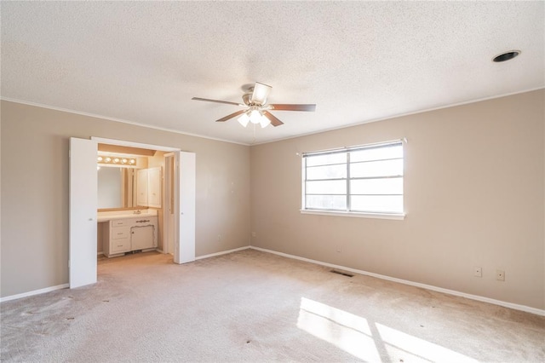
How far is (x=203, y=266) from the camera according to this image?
4.70m

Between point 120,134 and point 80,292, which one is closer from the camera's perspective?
point 80,292

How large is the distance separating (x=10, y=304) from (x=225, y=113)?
356cm

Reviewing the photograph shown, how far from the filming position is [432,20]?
1729 mm

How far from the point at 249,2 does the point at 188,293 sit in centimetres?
336

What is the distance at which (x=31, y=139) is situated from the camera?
3.38 m

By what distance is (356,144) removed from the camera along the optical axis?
4379 millimetres

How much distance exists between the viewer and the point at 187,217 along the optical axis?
16.3 ft

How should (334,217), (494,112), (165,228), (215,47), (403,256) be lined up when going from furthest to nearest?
(165,228)
(334,217)
(403,256)
(494,112)
(215,47)

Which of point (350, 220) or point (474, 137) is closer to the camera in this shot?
point (474, 137)

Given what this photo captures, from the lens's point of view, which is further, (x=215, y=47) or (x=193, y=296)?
(x=193, y=296)

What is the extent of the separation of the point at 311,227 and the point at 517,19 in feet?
12.8

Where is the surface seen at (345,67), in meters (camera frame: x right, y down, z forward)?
(0.68, -1.06, 2.39)

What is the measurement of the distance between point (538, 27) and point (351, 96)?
1605 mm

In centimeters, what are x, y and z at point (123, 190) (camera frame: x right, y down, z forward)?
(-356, 21, 615)

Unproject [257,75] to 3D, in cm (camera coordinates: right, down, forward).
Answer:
(-15, -104, 252)

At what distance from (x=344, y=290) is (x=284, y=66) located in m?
2.96

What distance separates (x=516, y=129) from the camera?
2998 mm

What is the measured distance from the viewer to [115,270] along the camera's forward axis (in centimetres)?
444

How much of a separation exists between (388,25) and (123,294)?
13.6ft

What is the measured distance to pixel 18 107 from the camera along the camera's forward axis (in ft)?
10.8

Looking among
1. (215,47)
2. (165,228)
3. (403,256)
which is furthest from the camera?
(165,228)

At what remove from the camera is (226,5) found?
158cm
